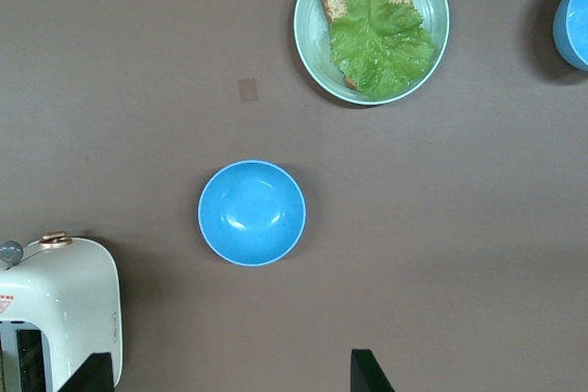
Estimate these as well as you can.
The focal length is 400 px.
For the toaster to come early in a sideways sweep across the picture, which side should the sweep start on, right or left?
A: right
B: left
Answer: B: left
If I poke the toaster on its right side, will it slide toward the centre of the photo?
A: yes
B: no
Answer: B: no
